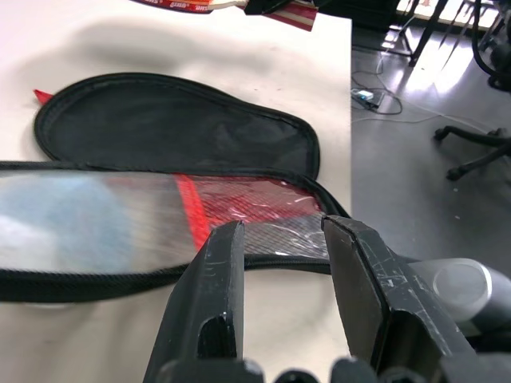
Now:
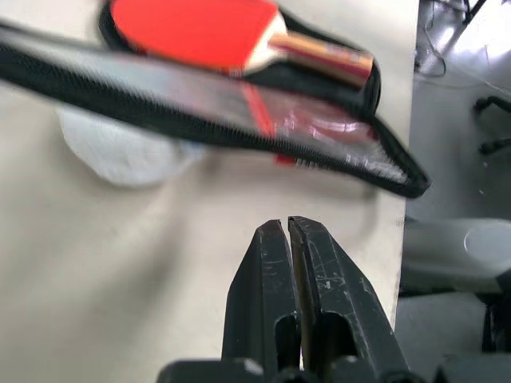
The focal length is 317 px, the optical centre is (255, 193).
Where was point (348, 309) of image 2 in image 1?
on the gripper
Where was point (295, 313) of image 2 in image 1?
on the gripper
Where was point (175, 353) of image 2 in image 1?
out of view
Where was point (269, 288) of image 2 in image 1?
on the gripper
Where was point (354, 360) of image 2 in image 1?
on the gripper
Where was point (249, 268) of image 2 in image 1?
on the gripper
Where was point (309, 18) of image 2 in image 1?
[251, 95]
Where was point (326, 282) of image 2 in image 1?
on the gripper
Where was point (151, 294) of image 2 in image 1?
out of view
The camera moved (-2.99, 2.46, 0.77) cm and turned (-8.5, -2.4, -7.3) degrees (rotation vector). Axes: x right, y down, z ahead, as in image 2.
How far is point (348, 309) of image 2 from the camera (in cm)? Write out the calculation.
Match in image 1: it moves with the camera, so can't triangulate
Depth ~ 6.0 cm
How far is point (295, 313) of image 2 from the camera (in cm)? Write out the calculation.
Match in image 1: it moves with the camera, so can't triangulate
Depth ~ 5.9 cm
